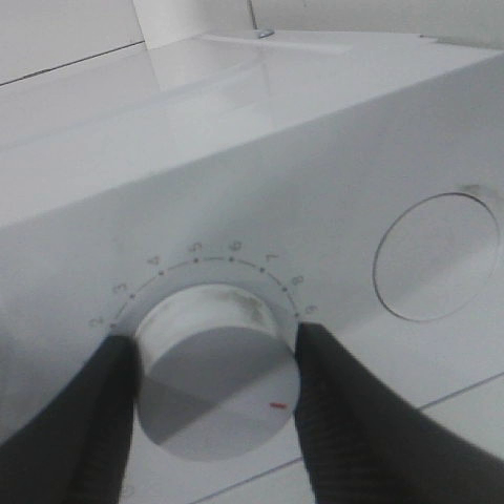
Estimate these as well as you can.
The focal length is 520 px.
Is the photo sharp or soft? Somewhat soft and blurry
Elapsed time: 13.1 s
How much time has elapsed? 13.1 seconds have elapsed.
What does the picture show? A dark two-fingered gripper is positioned around a white round knob on a pale panel marked with a numbered dial.
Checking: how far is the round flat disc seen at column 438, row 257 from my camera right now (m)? Somewhere near 0.133 m.
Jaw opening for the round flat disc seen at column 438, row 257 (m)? Roughly 0.035 m.
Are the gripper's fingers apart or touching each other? The fingers are apart, one on each side of the knob.
